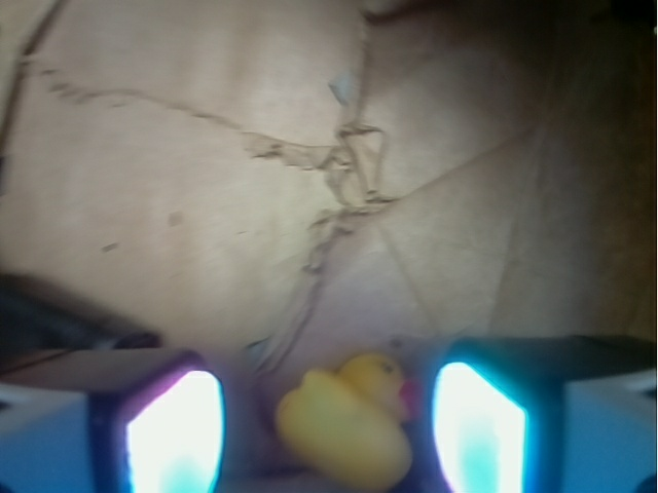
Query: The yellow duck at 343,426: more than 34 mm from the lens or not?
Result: yes
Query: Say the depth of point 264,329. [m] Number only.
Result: 0.098
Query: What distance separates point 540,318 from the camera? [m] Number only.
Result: 0.090
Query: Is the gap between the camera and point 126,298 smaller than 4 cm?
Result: no
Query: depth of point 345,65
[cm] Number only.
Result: 9.4
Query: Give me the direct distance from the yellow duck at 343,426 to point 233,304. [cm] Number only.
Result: 4.4
